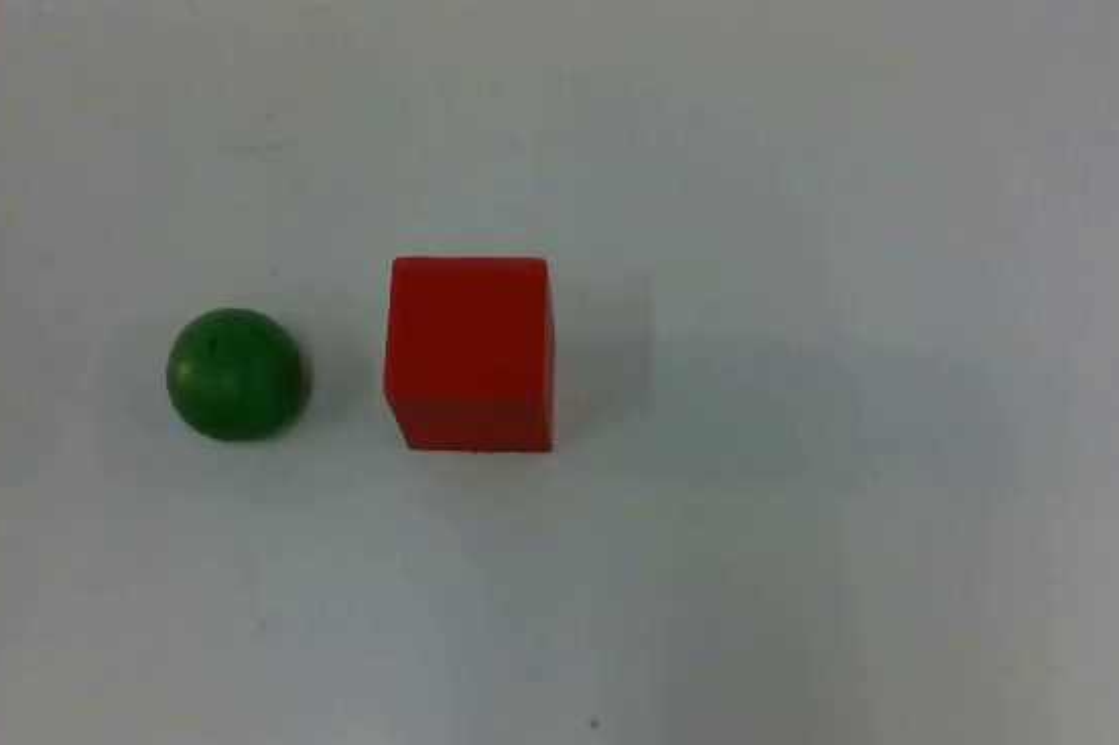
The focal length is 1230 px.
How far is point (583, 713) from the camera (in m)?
0.383
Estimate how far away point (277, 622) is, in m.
0.398
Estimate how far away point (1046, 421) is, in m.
0.408
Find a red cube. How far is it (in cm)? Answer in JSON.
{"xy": [472, 352], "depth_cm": 36.8}
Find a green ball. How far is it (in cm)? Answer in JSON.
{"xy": [236, 374], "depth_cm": 38.8}
